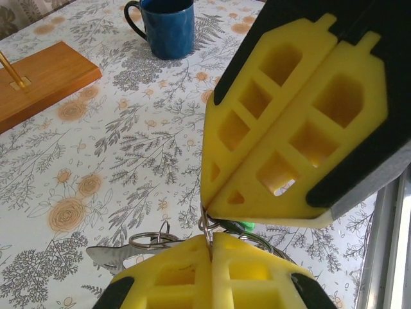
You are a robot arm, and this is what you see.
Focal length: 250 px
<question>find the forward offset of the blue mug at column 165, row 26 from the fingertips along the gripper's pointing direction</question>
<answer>376 mm.</answer>
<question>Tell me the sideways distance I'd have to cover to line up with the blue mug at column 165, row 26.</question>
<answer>Left by 70 mm.</answer>
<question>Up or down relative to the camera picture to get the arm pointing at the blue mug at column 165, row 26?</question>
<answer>Up.</answer>
